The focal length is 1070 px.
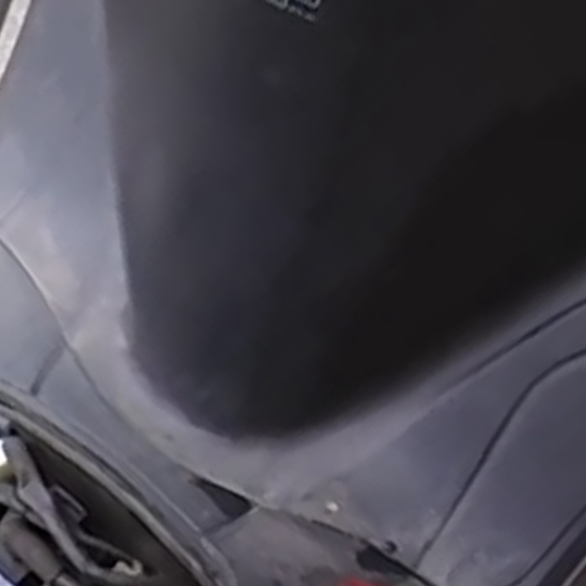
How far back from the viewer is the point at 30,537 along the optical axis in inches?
21.04

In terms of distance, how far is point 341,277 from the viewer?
1.526ft

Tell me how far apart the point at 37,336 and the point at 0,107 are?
0.139 meters

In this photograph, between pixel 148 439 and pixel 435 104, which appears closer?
pixel 435 104

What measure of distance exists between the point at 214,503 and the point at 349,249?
0.160 m

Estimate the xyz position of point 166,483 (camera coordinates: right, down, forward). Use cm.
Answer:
(-6.3, 9.6, 53.6)

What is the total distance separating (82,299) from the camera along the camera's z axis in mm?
589

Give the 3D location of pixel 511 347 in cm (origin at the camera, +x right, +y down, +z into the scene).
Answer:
(10.4, 2.6, 50.4)

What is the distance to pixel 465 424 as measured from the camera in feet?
1.706

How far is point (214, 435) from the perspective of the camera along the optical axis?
54.6 cm

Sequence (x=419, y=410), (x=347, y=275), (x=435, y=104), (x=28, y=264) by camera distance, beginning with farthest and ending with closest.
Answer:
(x=28, y=264) > (x=419, y=410) > (x=347, y=275) > (x=435, y=104)

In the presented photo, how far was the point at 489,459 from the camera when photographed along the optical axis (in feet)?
1.689

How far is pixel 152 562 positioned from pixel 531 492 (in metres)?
0.201

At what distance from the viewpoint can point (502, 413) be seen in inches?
20.42

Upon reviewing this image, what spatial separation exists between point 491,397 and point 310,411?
8.8cm

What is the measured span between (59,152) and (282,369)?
0.681 ft

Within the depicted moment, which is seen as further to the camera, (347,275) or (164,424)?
(164,424)

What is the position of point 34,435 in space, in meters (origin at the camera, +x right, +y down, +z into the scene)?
(-0.136, 0.076, 0.565)

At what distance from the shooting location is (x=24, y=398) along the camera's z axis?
1.840 ft

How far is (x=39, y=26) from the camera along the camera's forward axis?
60.8 cm

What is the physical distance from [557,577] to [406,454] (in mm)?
97

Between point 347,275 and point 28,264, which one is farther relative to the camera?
point 28,264

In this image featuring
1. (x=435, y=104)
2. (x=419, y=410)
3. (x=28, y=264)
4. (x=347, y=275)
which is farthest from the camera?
(x=28, y=264)
